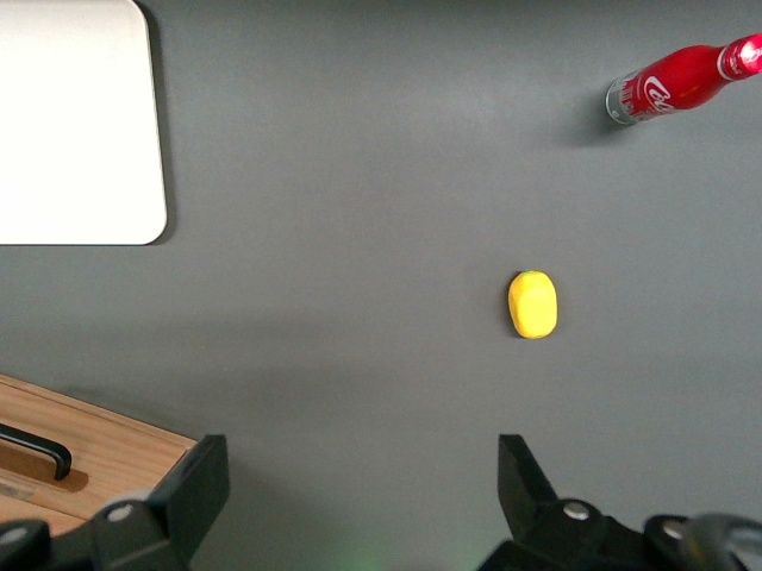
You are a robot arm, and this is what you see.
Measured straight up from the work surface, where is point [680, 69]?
12 cm
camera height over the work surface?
53 cm
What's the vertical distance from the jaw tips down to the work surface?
39 cm
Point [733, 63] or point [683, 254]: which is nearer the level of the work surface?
point [683, 254]
